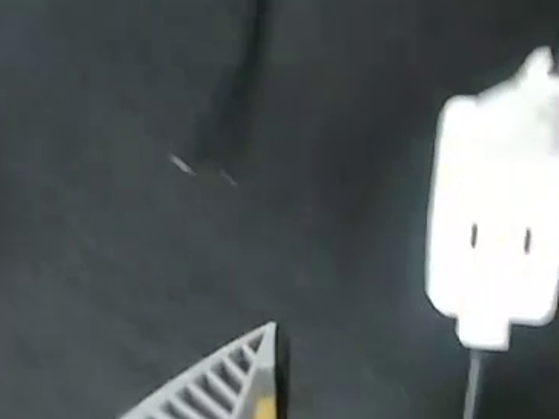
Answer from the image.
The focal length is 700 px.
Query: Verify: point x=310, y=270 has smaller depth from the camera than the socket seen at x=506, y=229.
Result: no
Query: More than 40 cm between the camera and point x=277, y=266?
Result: no
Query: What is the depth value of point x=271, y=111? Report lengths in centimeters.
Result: 17.5
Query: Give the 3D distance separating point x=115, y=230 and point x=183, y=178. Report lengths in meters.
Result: 0.022
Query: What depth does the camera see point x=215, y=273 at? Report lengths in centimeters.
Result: 17.8
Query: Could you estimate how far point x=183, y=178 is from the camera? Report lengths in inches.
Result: 7.0
